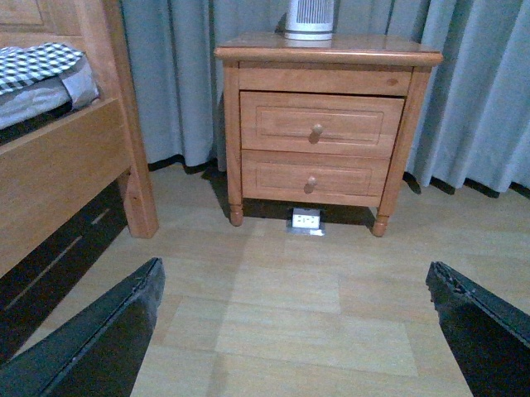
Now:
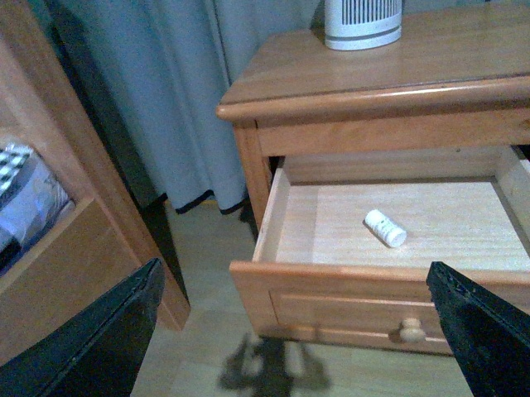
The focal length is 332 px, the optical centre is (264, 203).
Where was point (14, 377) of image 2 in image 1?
on the gripper
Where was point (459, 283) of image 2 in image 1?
on the gripper
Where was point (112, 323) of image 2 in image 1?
on the gripper
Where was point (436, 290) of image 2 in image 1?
on the gripper
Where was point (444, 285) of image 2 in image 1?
on the gripper
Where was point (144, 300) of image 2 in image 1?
on the gripper
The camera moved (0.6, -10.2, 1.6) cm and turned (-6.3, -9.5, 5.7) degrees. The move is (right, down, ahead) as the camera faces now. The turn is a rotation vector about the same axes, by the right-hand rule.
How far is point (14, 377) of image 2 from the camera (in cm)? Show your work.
Match in image 1: it moves with the camera, so can't triangulate
Depth by eye ~ 5.8 cm
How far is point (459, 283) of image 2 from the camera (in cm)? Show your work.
Match in image 1: it moves with the camera, so can't triangulate
Depth by eye ~ 8.8 cm
